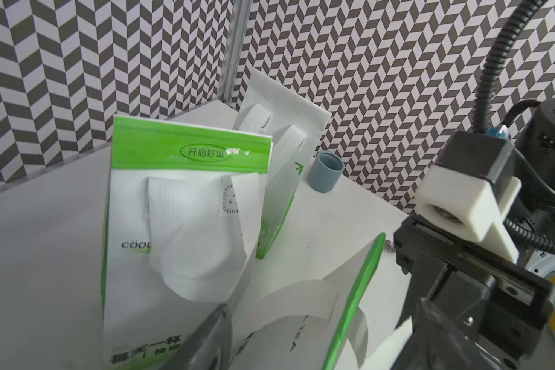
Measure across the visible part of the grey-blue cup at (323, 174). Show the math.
Physical size ≈ 9.7 cm
Edge pixels: (316, 190), (334, 154)
Apparent size = √((334 - 316)² + (190 - 154)²) = 40 px
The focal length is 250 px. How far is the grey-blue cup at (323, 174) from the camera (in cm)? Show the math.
Distance from the camera = focal length · physical size / apparent size = 250 · 9.7 / 40 = 60.6 cm
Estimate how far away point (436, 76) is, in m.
0.613
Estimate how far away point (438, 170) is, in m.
0.134
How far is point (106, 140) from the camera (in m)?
0.471
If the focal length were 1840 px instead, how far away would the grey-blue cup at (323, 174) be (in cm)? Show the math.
Distance from the camera = focal length · physical size / apparent size = 1840 · 9.7 / 40 = 446.2 cm
